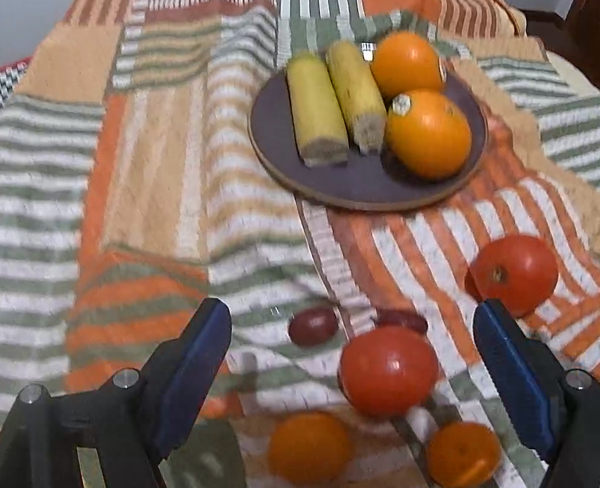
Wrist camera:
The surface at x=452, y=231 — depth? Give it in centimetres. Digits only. 22.2
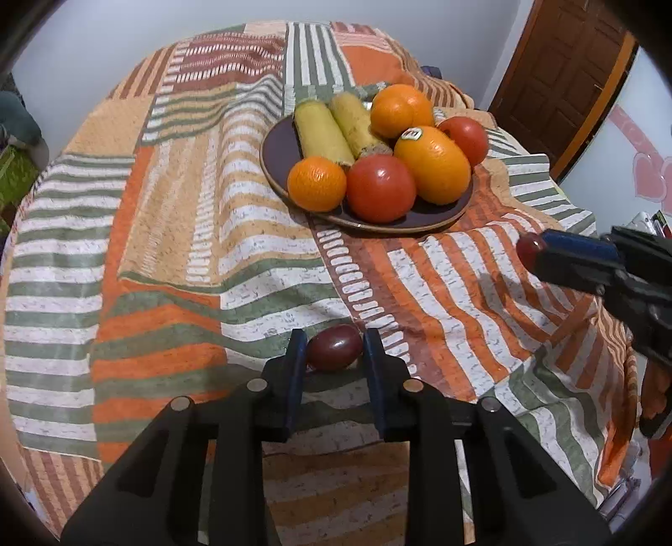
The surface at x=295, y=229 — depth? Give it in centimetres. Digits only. 16.8
